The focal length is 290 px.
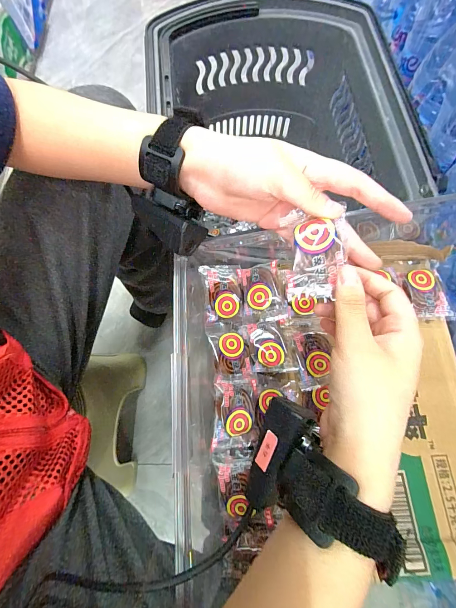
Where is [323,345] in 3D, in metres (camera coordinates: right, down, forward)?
(0.095, 0.041, 0.301)

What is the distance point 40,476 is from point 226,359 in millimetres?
216

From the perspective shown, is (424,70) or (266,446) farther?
(424,70)

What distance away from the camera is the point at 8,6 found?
784 millimetres

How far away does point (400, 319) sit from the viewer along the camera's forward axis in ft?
0.614

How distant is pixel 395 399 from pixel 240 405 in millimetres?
150

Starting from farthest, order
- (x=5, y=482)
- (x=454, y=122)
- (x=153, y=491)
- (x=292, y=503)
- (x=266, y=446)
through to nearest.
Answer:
(x=153, y=491)
(x=454, y=122)
(x=5, y=482)
(x=266, y=446)
(x=292, y=503)

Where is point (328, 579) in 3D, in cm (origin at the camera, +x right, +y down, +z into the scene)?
(4.7, 13.0, 14.6)

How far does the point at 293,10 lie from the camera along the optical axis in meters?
0.493

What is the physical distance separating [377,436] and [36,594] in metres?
0.298

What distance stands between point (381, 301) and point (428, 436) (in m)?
0.176

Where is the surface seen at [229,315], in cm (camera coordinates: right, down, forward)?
(0.1, 1.1, 31.1)

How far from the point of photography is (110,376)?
554 millimetres

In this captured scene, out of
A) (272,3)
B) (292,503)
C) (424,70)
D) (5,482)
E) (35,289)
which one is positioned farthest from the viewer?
(272,3)

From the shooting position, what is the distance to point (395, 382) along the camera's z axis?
6.46 inches

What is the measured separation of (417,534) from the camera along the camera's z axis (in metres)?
0.267

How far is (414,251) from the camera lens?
0.313 m

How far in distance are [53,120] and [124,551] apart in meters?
0.362

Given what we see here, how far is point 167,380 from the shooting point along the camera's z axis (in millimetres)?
687

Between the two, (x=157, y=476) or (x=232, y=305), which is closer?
(x=232, y=305)

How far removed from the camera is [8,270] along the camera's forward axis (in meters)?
0.315

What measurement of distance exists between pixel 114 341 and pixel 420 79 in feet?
2.516
